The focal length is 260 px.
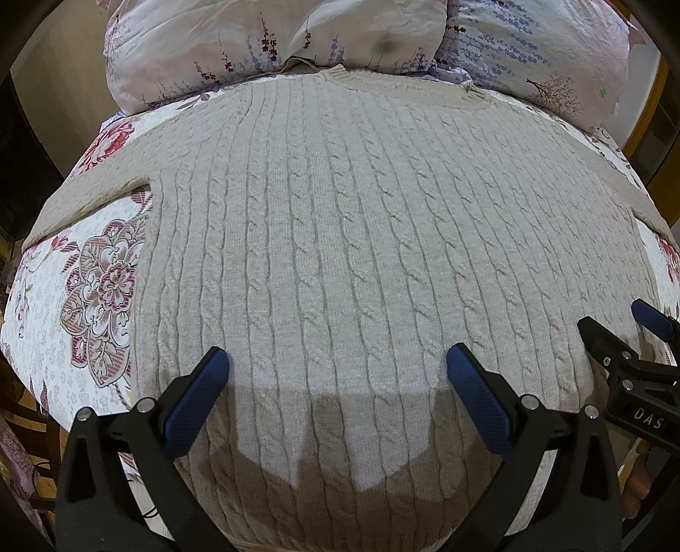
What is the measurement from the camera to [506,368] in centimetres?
10.2

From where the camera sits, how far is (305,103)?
0.717ft

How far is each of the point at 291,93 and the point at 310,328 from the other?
26.1 cm

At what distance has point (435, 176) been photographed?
16.3cm

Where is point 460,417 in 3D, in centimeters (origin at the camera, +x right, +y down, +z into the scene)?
(5.2, 6.0, 9.4)

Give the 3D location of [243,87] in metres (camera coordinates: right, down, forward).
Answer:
(-0.124, -0.249, 0.255)

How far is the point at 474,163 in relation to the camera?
175 millimetres

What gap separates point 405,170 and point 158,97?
387 millimetres

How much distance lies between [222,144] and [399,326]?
20.4 centimetres

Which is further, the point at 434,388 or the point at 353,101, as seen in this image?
the point at 353,101

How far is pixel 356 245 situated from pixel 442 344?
0.213ft

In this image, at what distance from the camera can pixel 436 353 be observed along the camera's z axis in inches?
4.23

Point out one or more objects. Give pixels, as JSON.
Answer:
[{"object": "beige cable-knit sweater", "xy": [340, 221]}, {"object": "floral quilt", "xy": [85, 279]}]

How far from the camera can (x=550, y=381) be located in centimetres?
9.5

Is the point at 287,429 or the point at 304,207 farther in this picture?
the point at 304,207

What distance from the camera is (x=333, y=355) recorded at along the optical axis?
0.108 meters

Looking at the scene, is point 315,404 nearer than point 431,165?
Yes

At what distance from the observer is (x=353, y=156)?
171 millimetres
